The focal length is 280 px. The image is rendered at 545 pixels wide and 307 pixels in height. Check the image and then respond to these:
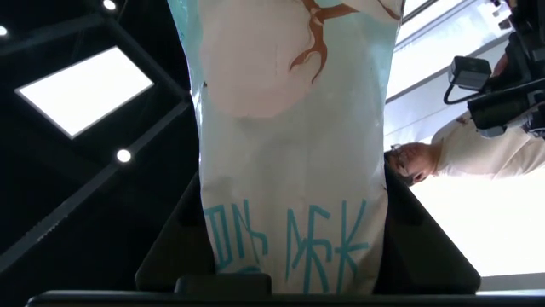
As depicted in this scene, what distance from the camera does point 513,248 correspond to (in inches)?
51.66

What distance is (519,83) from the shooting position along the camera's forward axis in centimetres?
35.4

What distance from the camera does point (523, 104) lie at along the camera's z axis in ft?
1.171

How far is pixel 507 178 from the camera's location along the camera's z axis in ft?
4.452

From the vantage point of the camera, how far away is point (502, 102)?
36.7 centimetres

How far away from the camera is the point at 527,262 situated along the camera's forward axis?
1266 mm
